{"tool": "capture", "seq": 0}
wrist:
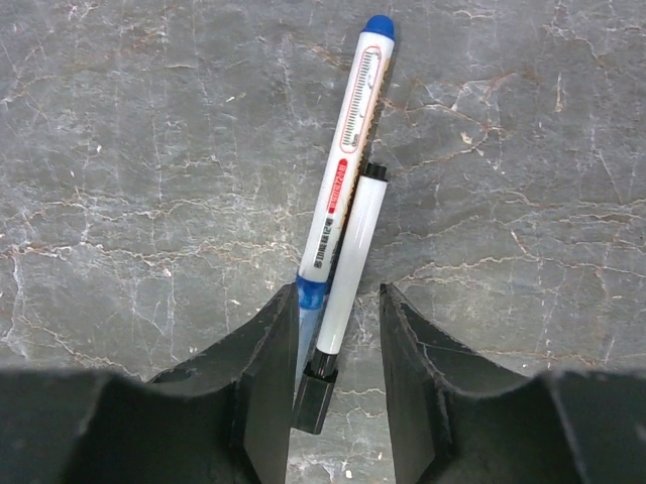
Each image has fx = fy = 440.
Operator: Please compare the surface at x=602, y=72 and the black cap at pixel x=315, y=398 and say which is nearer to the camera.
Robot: surface at x=602, y=72
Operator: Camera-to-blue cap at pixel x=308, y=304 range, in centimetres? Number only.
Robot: 16.3
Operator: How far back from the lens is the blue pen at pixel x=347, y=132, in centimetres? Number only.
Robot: 14.9
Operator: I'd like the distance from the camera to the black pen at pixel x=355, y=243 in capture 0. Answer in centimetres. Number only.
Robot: 15.6
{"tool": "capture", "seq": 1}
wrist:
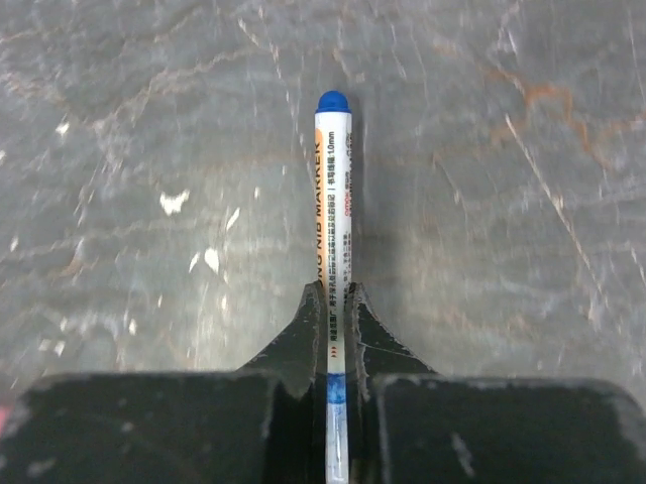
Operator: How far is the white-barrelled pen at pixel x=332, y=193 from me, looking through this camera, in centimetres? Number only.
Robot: 13.3
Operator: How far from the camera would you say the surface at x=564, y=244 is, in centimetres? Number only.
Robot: 15.4
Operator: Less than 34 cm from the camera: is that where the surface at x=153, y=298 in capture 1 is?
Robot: yes
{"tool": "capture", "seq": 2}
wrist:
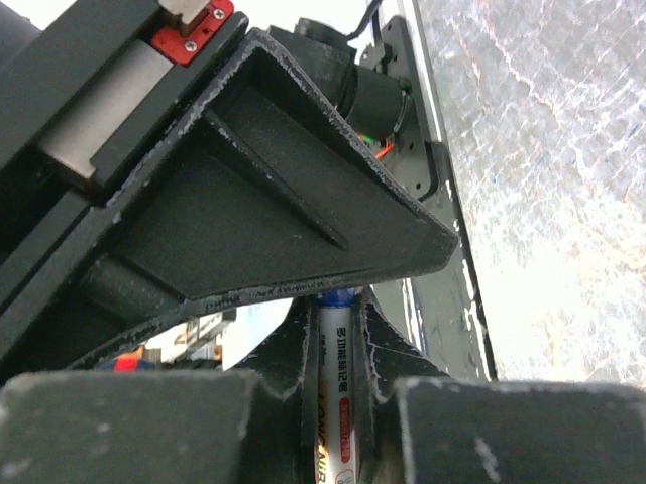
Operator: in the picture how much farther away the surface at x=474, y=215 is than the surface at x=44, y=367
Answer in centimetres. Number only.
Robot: 23.9
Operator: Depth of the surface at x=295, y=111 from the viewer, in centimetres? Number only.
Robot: 11.1
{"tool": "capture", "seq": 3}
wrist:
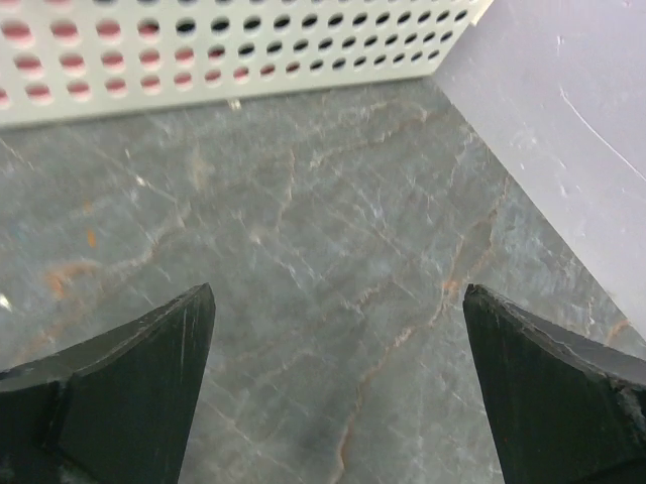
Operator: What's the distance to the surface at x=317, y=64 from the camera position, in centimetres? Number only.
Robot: 24.7
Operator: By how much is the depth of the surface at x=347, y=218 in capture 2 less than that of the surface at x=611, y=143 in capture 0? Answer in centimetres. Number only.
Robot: 2.6
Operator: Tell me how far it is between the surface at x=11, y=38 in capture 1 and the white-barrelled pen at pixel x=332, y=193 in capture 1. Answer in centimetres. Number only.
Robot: 12.5
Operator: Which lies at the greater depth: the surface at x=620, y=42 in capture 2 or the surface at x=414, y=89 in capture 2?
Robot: surface at x=414, y=89 in capture 2
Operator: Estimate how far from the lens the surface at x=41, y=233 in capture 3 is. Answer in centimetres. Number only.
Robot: 18.3
